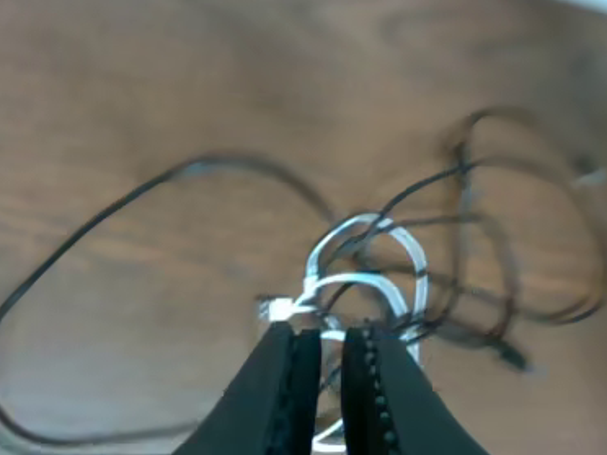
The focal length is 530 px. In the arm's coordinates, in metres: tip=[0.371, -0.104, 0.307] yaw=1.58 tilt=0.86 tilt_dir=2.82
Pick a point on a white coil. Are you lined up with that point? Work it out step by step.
White coil: at (367, 253)
Where the gripper would land if it went straight down: (171, 349)
Gap right in the picture ≈ 0.152 m
Gap up in the picture ≈ 0.079 m
Picture right, in the arm's axes = (cos(yaw), sin(yaw)) = (cos(1.58), sin(1.58)) = (-0.009, 1.000)
Picture up, in the arm's axes = (-sin(yaw), cos(yaw)) = (-1.000, -0.009)
Move = gap right × picture right + gap up × picture up = 0.152 × (-0.009, 1.000) + 0.079 × (-1.000, -0.009) = (-0.080, 0.151) m
Goal = tip + move = (0.371, -0.104) + (-0.080, 0.151) = (0.291, 0.047) m
Distance to move = √((-0.080)² + 0.151²) = 0.171 m
Lined up (within 0.02 m)? 0.171 ≥ 0.02, so no
